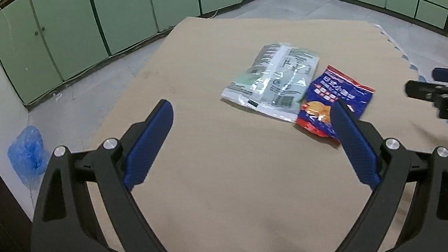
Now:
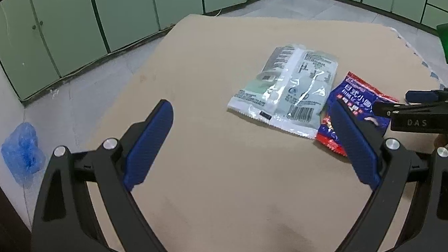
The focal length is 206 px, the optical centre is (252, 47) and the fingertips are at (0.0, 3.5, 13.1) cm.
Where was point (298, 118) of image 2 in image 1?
[281, 105]
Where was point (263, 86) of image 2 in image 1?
[251, 79]
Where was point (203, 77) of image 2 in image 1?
[200, 73]
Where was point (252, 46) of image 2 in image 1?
[243, 45]
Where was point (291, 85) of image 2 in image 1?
[275, 77]
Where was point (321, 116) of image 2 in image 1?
[301, 103]
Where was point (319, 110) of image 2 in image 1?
[300, 99]
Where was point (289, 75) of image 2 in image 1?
[273, 69]
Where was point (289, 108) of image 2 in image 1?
[273, 96]
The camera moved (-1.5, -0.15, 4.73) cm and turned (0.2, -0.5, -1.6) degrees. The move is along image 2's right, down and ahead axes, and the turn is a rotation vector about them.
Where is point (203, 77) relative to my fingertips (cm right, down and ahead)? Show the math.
Match in image 1: (200, 73)
Lens distortion: small
Without the rotation = (200, 73) rotated by (-0.2, 0.5, 1.6) degrees = (201, 72)
Disparity in y = 72 - 77 = -5 px, too small to triangulate
Estimated depth: about 31.4 cm
Right of the camera: about -7.6 cm
Down from the camera: about 4.8 cm
From the fingertips = (right, down, depth) - fingertips = (-7.6, 4.8, 31.4) - (0.0, 3.5, 13.1) = (-7.6, 1.3, 18.3) cm
Between the fingers? no
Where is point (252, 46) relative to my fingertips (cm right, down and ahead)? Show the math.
Match in image 1: (243, 45)
Lens distortion: small
Without the rotation = (243, 45) rotated by (-0.2, 0.5, 1.6) degrees = (245, 45)
Disparity in x = 245 - 252 = -7 px, too small to triangulate
Estimated depth: about 39.0 cm
Right of the camera = (x - centre x) * depth / focal length = (252 - 252) * 39.0 / 206 = 0.0 cm
Down from the camera = (y - centre y) * depth / focal length = (46 - 47) * 39.0 / 206 = -0.2 cm
From the fingertips = (right, down, depth) - fingertips = (0.0, -0.2, 39.0) - (0.0, 3.5, 13.1) = (0.0, -3.7, 25.9) cm
Between the fingers? no
